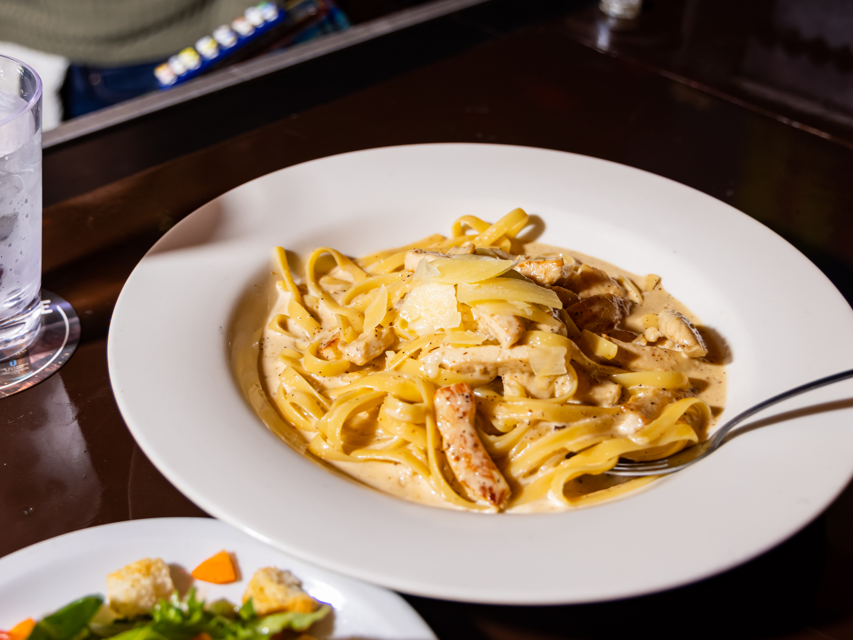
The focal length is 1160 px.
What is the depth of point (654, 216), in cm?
52.6
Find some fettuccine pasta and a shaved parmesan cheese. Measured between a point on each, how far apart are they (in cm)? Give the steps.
Fettuccine pasta: pixel (483, 370), depth ≈ 46.3 cm
Shaved parmesan cheese: pixel (508, 292), depth ≈ 45.7 cm
Offset in the image plane ≈ 3.2 cm
Depth offset = 46.3 − 45.7 = 0.6 cm
Straight-line distance = √(offset in the image plane² + depth offset²) = √(3.2² + 0.6²) = 3.3 cm
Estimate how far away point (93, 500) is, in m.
0.421
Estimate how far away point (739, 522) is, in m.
0.367
